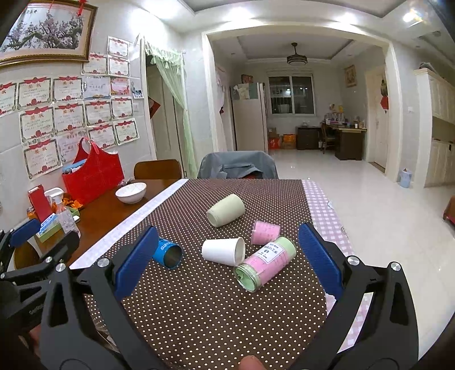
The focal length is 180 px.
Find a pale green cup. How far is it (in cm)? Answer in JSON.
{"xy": [225, 209], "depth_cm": 52.0}
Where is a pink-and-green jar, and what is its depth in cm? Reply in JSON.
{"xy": [265, 262], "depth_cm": 30.0}
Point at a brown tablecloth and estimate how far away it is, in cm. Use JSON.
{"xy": [215, 307], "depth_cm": 26.9}
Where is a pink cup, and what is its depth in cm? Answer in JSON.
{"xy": [265, 232], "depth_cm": 40.9}
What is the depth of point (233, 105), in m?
3.754
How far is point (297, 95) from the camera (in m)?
4.348
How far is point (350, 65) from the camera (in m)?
2.834
